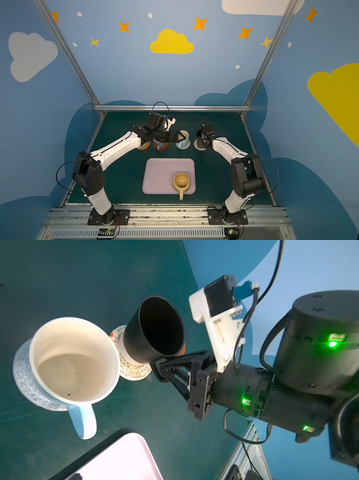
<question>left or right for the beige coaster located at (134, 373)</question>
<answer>left</answer>
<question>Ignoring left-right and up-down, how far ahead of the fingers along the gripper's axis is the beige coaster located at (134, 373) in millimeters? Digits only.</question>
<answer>233</answer>
